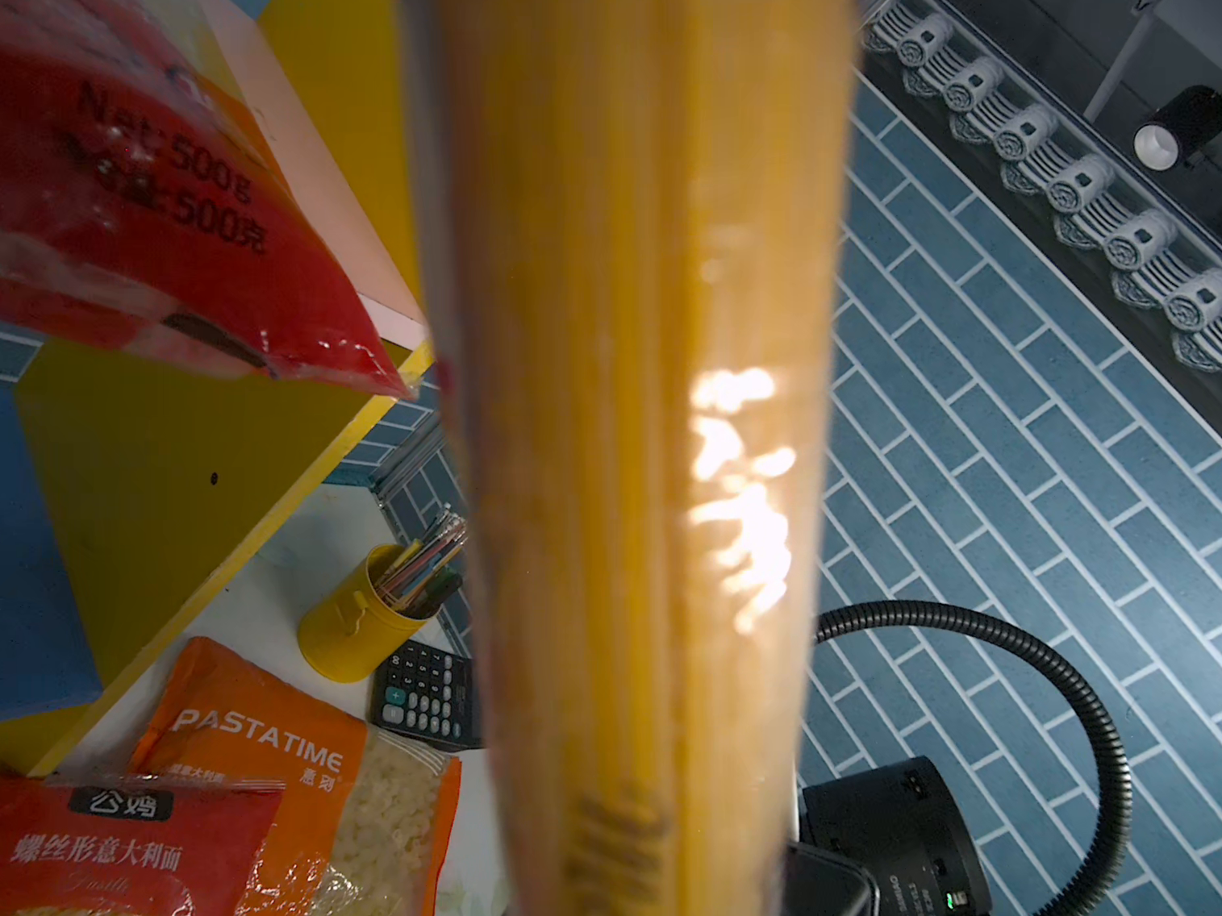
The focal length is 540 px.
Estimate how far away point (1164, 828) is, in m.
0.537
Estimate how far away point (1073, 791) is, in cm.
56.1
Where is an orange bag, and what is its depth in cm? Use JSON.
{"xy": [347, 872], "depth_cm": 44.1}
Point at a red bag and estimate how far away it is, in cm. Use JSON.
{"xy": [89, 210], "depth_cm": 8.3}
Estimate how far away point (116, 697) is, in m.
0.303
